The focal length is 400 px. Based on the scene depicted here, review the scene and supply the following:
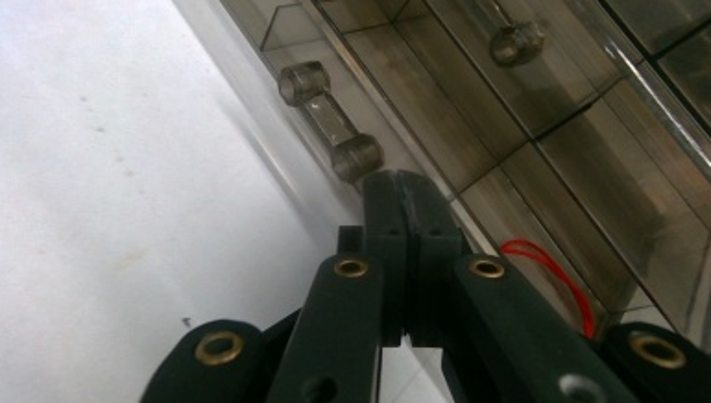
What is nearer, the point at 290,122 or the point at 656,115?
the point at 656,115

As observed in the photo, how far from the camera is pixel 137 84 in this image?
4.15 inches

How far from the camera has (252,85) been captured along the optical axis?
122 millimetres

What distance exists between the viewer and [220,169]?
0.349 ft

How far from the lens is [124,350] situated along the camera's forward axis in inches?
3.18

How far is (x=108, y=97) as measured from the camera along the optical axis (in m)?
0.100

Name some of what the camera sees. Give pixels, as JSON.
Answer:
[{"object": "clear bar handle", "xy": [331, 119]}]

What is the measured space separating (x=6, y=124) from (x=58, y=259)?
1.29 inches

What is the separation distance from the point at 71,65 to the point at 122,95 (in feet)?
0.043

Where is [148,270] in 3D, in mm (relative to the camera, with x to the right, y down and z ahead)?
(-45, 15, 88)

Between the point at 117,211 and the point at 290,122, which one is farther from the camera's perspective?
the point at 290,122

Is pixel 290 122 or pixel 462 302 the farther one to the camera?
pixel 290 122

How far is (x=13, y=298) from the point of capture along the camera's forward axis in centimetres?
7.6

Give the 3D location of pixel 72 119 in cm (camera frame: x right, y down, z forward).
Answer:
(-6.6, -1.9, 9.4)

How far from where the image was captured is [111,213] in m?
0.090

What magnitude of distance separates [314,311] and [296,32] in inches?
4.31

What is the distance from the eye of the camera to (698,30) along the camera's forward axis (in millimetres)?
79

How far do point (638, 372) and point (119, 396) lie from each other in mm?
87
